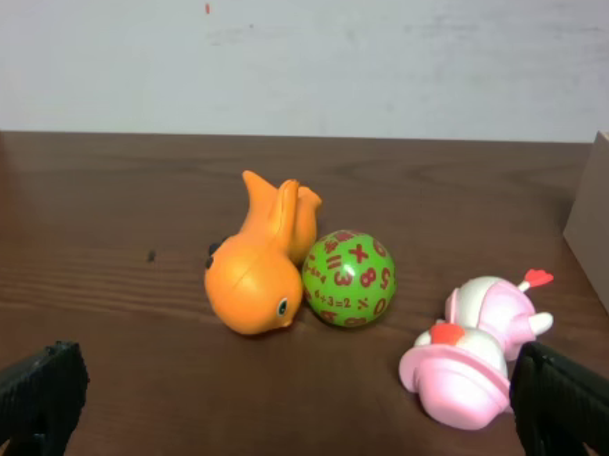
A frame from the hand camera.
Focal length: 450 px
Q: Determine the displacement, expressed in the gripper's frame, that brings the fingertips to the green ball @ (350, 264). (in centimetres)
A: The TCP reaches the green ball @ (350, 264) after a tool-frame translation of 3.9 centimetres to the right, 9.2 centimetres down and 17.9 centimetres forward.
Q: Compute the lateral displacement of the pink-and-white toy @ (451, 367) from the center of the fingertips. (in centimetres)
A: Something like 8.8 centimetres to the right.
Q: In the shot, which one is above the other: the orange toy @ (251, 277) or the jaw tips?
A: The orange toy @ (251, 277) appears above the jaw tips in the shot.
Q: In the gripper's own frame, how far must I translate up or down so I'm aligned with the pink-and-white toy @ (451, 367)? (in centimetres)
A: You'd move 11.4 centimetres down.
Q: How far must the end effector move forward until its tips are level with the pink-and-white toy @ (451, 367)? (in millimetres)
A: 110 millimetres in the pointing direction.
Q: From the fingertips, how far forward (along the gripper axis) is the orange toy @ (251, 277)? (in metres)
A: Approx. 0.173 metres.
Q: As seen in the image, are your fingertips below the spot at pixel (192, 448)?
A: No.
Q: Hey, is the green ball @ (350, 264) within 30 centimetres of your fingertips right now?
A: Yes.
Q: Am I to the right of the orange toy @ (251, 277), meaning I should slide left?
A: Yes.
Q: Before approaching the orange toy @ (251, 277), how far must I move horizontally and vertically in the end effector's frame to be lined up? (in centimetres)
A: It's 2.5 centimetres to the left and 9.9 centimetres down in the gripper's frame.
